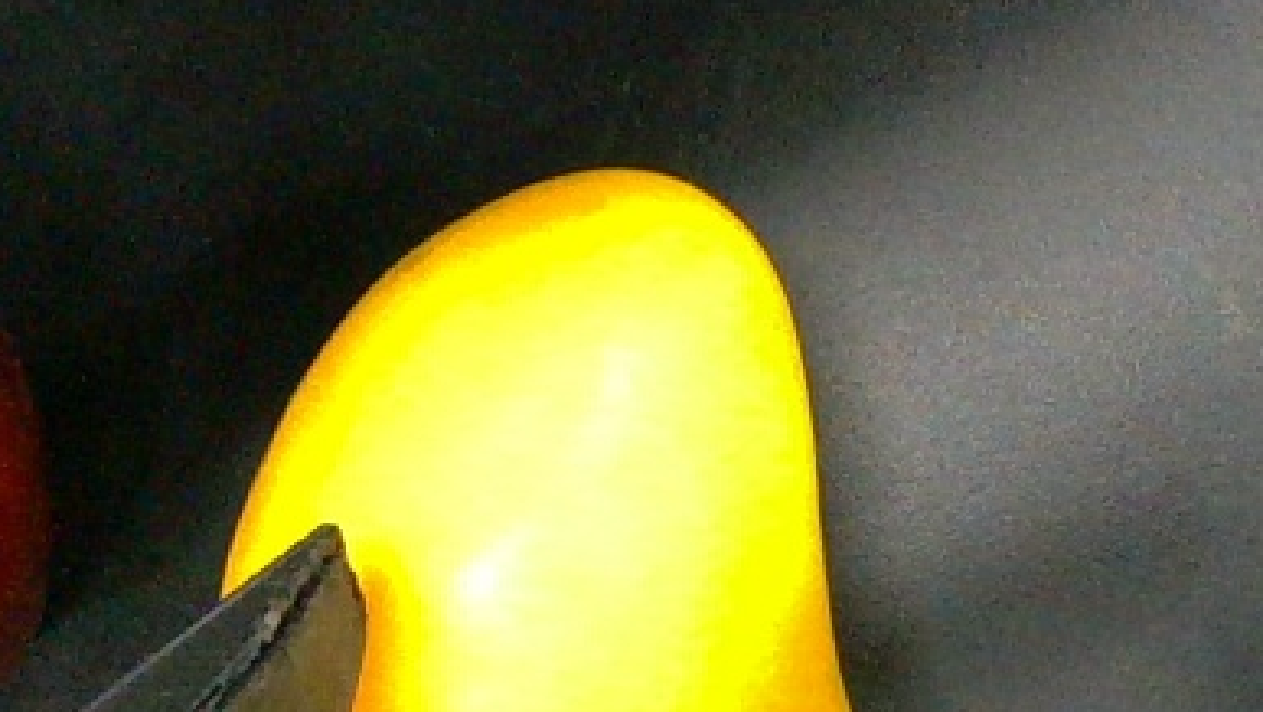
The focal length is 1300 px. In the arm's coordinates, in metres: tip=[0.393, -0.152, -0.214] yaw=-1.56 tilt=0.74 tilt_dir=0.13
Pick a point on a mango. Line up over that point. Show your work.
Mango: at (579, 618)
Where the gripper would land: (874, 558)
Error right in the picture ≈ -0.023 m
Error up in the picture ≈ -0.005 m
Picture right, in the arm's axes = (cos(yaw), sin(yaw)) = (cos(-1.56), sin(-1.56)) = (0.011, -1.000)
Picture up, in the arm's axes = (-sin(yaw), cos(yaw)) = (1.000, 0.011)
Move = error right × picture right + error up × picture up = -0.023 × (0.011, -1.000) + (-0.005) × (1.000, 0.011) = (-0.005, 0.023) m
New position = tip + move = (0.393, -0.152) + (-0.005, 0.023) = (0.388, -0.129) m
Length of the move = √((-0.005)² + 0.023²) = 0.024 m
Lined up already (within 0.02 m)? 0.024 ≥ 0.02, so no
